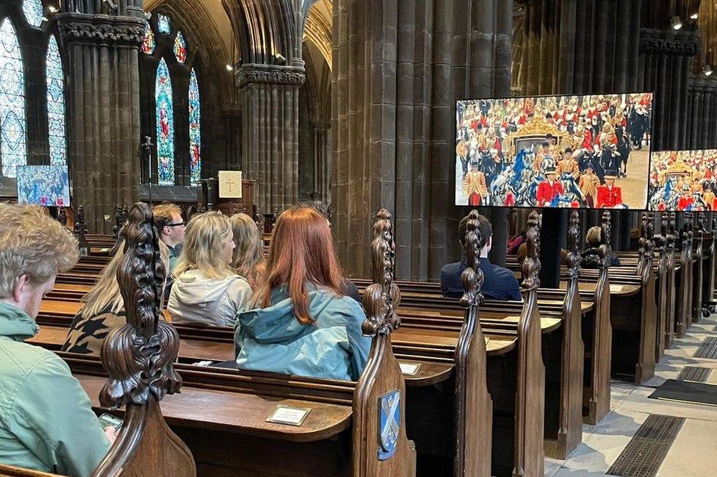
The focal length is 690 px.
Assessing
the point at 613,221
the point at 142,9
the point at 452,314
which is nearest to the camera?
the point at 452,314

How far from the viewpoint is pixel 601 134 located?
19.5 ft

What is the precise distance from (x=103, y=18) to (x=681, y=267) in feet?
46.4

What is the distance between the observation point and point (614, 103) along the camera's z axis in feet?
19.3

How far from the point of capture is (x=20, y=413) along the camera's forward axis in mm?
1519

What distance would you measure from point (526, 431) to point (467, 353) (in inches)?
43.2

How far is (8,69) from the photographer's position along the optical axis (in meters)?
22.2

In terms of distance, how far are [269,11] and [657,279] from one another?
55.1ft

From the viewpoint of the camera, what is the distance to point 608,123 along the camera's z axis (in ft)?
19.3

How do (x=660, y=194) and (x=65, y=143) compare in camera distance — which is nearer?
(x=660, y=194)

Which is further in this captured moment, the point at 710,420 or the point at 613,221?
the point at 613,221

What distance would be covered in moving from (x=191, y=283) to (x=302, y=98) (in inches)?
1131

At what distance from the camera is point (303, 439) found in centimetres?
196

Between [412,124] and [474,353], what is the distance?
18.0 feet

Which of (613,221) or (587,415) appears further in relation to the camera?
(613,221)

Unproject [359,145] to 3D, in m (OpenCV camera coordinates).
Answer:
(0.01, -1.11, 8.30)

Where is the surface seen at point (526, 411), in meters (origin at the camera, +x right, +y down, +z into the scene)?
(0.92, 0.94, 3.77)

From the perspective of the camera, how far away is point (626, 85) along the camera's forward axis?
14633mm

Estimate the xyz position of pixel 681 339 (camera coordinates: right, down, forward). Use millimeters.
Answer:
(4101, 1288, 8766)

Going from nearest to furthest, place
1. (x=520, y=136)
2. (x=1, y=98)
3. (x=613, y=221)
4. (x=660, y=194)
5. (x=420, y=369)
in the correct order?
(x=420, y=369), (x=520, y=136), (x=660, y=194), (x=613, y=221), (x=1, y=98)

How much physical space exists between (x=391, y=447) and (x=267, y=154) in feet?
63.3

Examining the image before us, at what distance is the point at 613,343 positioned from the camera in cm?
706

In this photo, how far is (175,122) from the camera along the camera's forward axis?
93.6ft
